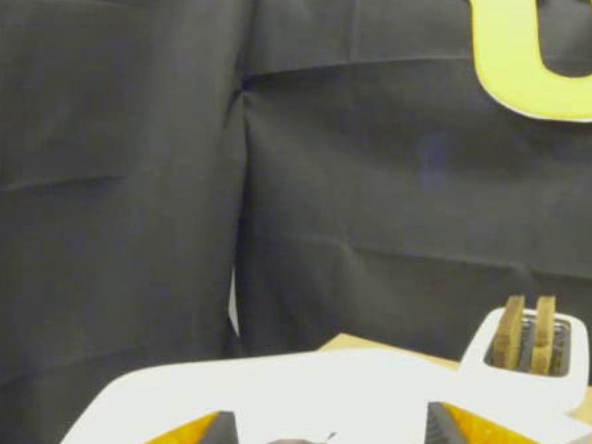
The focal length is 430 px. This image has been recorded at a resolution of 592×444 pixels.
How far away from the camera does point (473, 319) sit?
697 mm

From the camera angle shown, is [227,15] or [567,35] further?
[227,15]

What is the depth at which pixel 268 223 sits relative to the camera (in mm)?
960

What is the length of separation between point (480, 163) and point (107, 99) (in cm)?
69.9

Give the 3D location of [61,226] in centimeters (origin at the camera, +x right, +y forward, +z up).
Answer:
(-43.5, 69.5, -0.7)

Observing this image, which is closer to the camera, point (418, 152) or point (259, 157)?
point (418, 152)

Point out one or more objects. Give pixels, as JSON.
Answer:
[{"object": "white toaster", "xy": [527, 397]}]

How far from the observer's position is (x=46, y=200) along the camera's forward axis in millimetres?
671

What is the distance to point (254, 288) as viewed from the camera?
40.00 inches

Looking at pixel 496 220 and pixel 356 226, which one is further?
pixel 356 226

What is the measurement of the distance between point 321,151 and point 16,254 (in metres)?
0.639

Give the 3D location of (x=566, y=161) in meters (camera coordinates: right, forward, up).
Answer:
(0.435, 0.575, 0.115)

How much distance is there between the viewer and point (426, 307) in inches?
29.66

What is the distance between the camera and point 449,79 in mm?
678

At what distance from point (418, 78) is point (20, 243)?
800mm

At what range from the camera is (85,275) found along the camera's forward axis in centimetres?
73.5

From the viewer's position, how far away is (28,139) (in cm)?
63.1

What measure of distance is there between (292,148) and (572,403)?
2.482 ft
